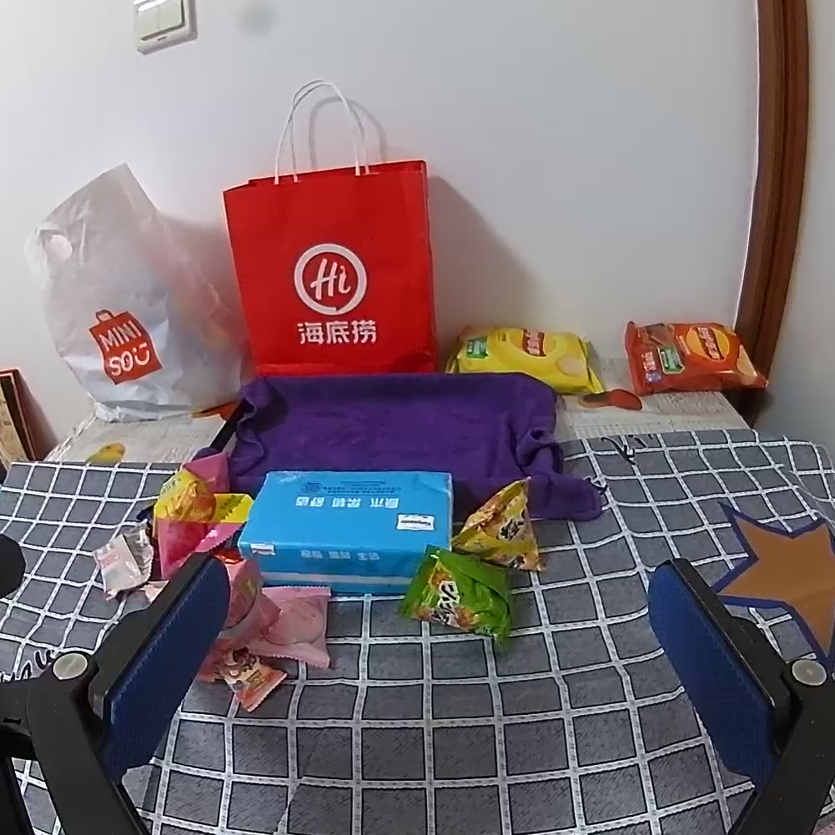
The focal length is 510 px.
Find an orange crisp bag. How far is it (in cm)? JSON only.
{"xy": [703, 356], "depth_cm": 61.9}
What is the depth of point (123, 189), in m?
0.463
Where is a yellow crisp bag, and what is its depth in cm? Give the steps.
Pixel: (550, 356)
Endpoints: (455, 351), (591, 366)
Size in the image = √((591 − 455)² + (366 − 351)²) = 137 px
True size ≈ 17.2 cm
Depth = focal length × true size / size in the image = 510 × 17.2 / 137 = 64.0 cm
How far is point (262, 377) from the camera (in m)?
0.611
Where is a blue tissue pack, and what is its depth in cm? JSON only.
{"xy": [355, 533], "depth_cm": 35.1}
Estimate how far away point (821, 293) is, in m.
0.513
